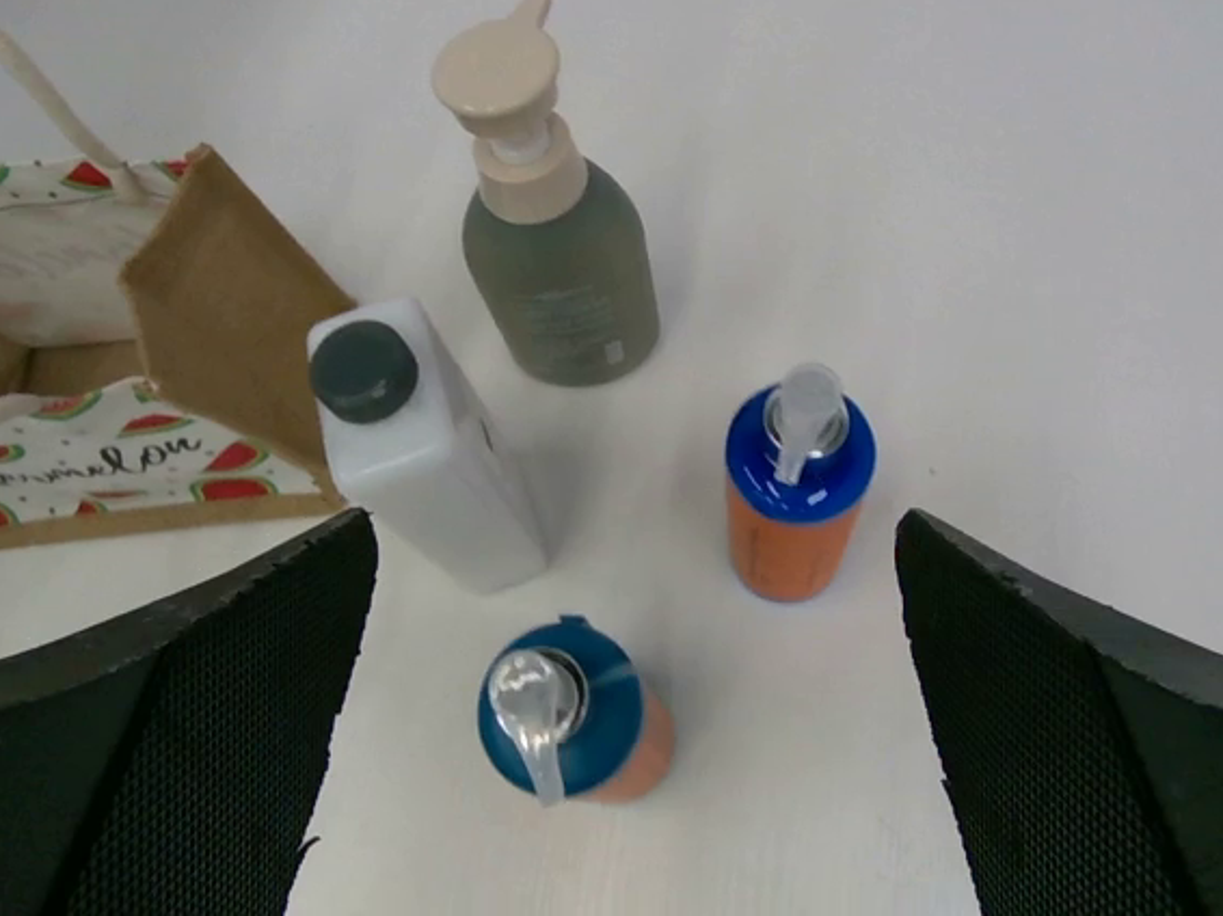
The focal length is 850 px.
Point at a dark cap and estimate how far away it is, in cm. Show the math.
Position in the image: (361, 364)
Opposite edges: (328, 408), (401, 334)
Apparent size = √((401 - 328)² + (408 - 334)²) = 104 px
Physical size ≈ 3.5 cm
Depth = focal length · physical size / apparent size = 850 · 3.5 / 104 = 28.6 cm
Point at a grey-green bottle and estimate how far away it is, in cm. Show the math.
Position in the image: (554, 230)
Opposite edges: (465, 229), (603, 173)
Apparent size = √((603 - 465)² + (229 - 173)²) = 149 px
Physical size ≈ 6.8 cm
Depth = focal length · physical size / apparent size = 850 · 6.8 / 149 = 38.8 cm
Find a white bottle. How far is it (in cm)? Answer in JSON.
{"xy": [420, 456], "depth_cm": 29.6}
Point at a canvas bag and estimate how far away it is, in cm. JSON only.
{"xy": [137, 294], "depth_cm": 35.2}
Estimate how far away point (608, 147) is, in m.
0.56
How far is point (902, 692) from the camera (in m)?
0.40
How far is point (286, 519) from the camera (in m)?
0.47
